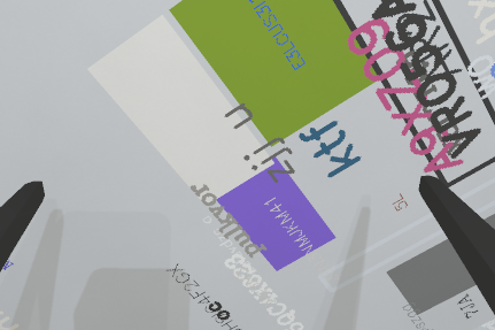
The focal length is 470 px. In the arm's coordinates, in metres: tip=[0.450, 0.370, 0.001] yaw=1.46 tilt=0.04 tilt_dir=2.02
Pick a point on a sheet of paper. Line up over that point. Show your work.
Sheet of paper: pixel (239, 102)
Going straight down, the gripper lands at: (229, 138)
Offset right in the picture: about 0.003 m
Offset up in the picture: about 0.010 m
Picture right, in the arm's axes = (cos(yaw), sin(yaw)) = (cos(1.46), sin(1.46)) = (0.111, 0.994)
Picture up, in the arm's axes = (-sin(yaw), cos(yaw)) = (-0.994, 0.111)
Move = offset right * picture right + offset up * picture up = 0.003 * (0.111, 0.994) + 0.010 * (-0.994, 0.111) = (-0.010, 0.004) m
Target = tip + move = (0.450, 0.370) + (-0.010, 0.004) = (0.440, 0.374) m
Distance to move = sqrt((-0.010)^2 + 0.004^2) = 0.011 m
Lined up already (within 0.02 m)? 0.011 < 0.02, so yes
